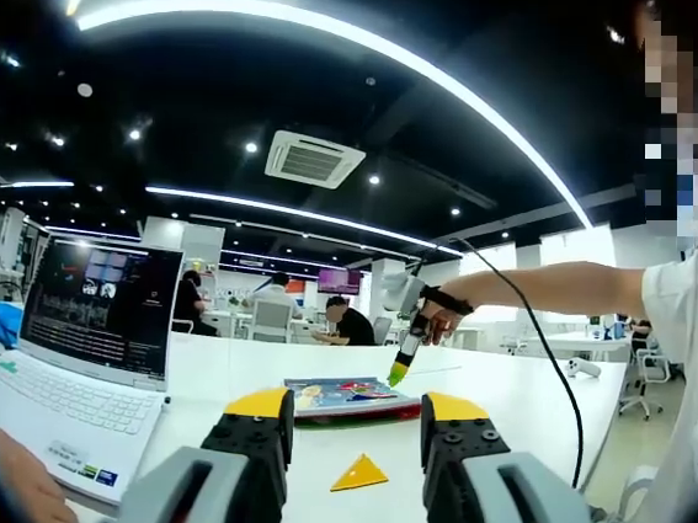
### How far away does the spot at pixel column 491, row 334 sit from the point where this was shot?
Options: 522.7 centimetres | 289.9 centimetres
289.9 centimetres

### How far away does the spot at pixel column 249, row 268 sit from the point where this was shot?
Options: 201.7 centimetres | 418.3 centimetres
418.3 centimetres

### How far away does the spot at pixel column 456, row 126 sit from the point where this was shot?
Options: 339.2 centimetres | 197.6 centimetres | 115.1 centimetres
197.6 centimetres

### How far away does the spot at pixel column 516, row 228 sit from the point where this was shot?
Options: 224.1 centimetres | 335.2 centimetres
335.2 centimetres

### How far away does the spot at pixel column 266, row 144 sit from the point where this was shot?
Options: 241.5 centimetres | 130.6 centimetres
241.5 centimetres

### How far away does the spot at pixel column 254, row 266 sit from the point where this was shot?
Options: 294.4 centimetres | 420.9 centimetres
420.9 centimetres

